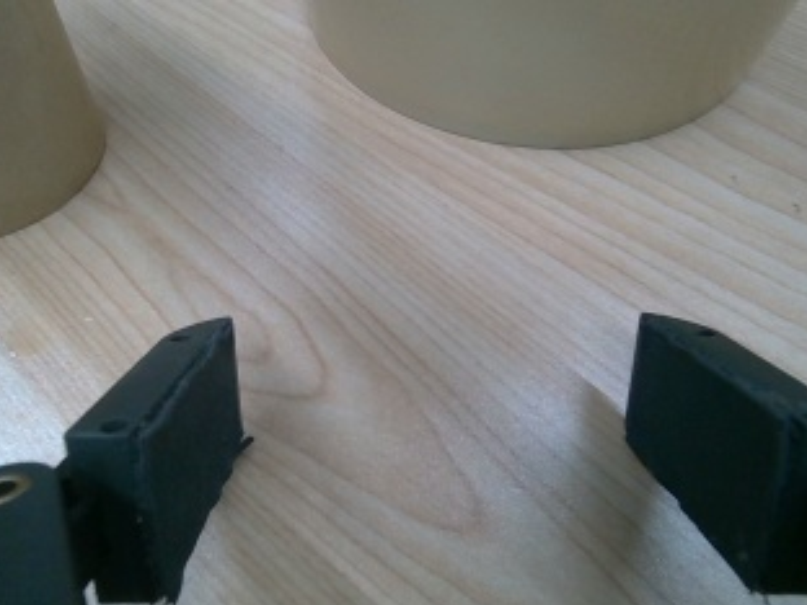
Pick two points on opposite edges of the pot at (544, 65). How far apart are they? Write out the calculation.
True span ≈ 10.3 cm
Opposite edges: (342, 74), (746, 74)
Apparent span = 746 - 342 = 404 px
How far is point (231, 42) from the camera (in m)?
0.16
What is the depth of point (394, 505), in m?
0.10
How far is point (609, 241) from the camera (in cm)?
12.6
